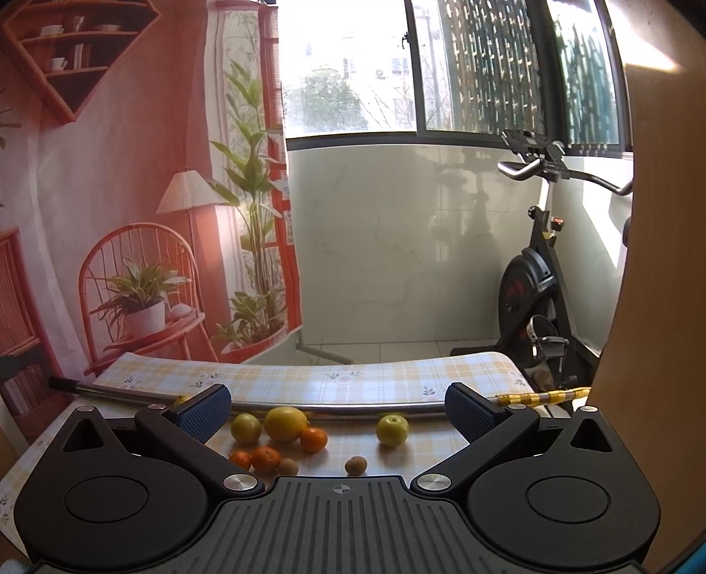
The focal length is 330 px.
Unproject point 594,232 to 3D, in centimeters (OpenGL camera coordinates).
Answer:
(99.3, 29.8, -97.8)

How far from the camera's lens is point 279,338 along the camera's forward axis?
134.8 centimetres

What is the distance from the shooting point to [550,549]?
0.112 feet

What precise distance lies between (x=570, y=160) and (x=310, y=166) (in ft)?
3.770

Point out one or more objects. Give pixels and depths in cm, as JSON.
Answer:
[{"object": "lemon", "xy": [286, 424], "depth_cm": 44.0}, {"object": "green apple", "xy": [392, 431], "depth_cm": 42.3}, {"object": "yellow-green fruit", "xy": [246, 427], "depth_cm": 44.1}, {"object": "kiwi", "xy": [288, 466], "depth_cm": 39.2}, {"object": "exercise bike", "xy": [536, 283], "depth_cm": 104.3}]

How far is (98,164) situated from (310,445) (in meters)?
0.846

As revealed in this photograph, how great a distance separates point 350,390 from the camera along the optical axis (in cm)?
57.4

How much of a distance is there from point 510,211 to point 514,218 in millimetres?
41

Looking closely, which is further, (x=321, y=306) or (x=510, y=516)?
(x=321, y=306)

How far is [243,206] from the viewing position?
1094mm

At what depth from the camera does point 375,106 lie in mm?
1338

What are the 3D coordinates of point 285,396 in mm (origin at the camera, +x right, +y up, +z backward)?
(-97, -154, -564)

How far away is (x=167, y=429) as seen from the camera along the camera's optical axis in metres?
0.074

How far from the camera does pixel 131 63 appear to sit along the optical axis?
0.592m

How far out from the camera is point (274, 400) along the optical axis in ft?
1.821

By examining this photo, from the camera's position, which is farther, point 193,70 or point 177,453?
point 193,70

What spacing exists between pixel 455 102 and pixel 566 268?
96.5cm

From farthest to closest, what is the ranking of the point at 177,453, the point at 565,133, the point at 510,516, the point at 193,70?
the point at 565,133 → the point at 193,70 → the point at 177,453 → the point at 510,516
